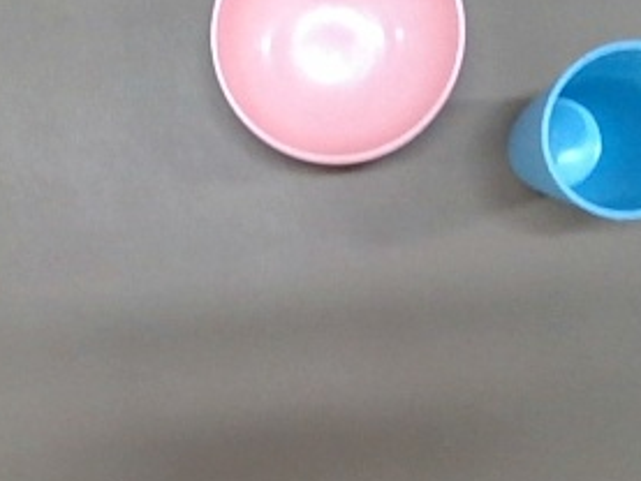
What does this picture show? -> A pink bowl and a blue cup sit on a plain grayish-brown surface, both partly cut off by the edges of the picture.
What's the range from the camera to the pink bowl located at [339, 33]? Answer in a sentence. -> The range from the camera to the pink bowl located at [339, 33] is 53.2 cm.
Guess how far the spot at [299, 107] is from the lens. Answer in a sentence. -> The range from the camera to the spot at [299, 107] is 52.8 cm.
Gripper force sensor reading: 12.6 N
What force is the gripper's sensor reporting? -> 12.6 N
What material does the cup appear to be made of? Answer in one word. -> Plastic
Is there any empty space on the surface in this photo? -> Yes, much of the surface is empty.
Please verify whether the lens is less than 100 cm from the blue cup located at [625, 132]. True or false? -> True.
